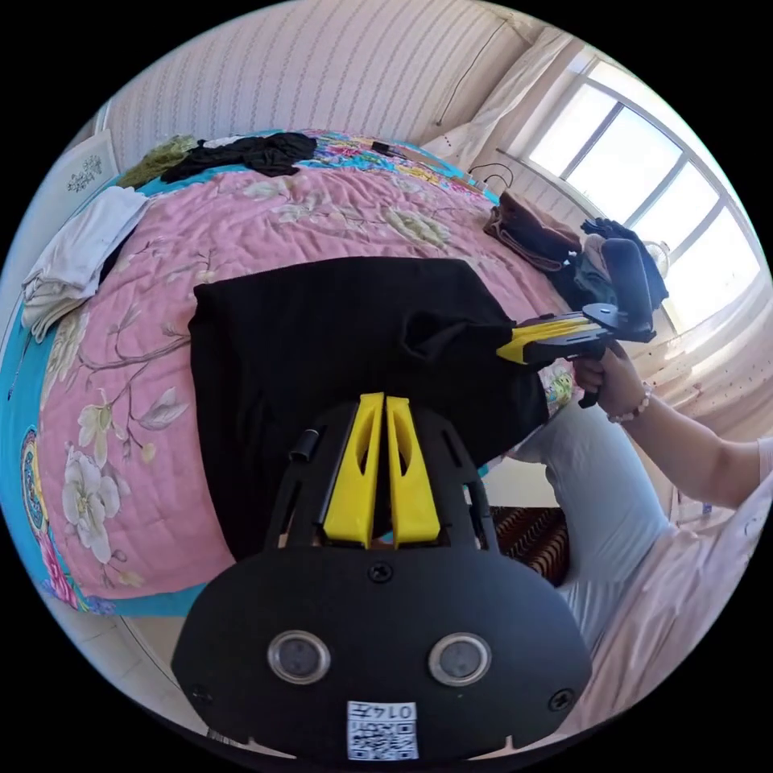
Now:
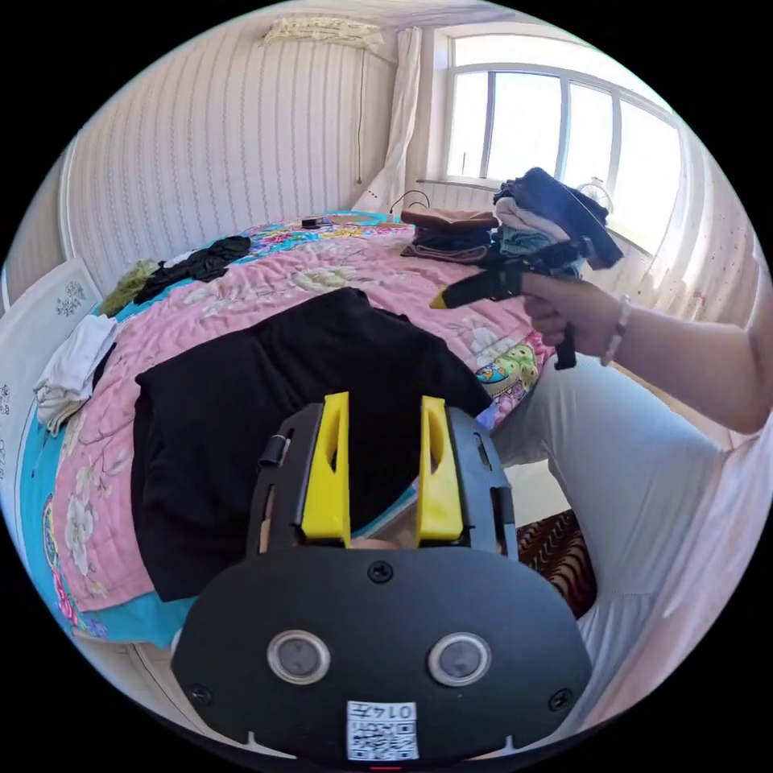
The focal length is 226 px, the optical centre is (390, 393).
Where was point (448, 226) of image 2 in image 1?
[539, 228]
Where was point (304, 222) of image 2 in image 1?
[376, 144]
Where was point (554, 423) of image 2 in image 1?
[568, 444]
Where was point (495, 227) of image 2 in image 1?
[576, 251]
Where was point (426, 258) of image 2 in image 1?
[506, 246]
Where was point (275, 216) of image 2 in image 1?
[338, 124]
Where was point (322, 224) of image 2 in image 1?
[394, 153]
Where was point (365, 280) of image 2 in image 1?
[463, 252]
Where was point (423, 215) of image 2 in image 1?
[519, 204]
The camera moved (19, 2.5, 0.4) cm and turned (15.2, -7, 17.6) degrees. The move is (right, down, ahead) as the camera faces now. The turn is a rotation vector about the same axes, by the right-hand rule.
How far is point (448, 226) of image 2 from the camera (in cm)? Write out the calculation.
Match in image 1: (539, 228)
Lens distortion: too large to triangulate
Depth: about 57.1 cm
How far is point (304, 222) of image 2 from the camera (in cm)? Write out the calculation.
Match in image 1: (376, 144)
Lens distortion: too large to triangulate
Depth: about 105.5 cm
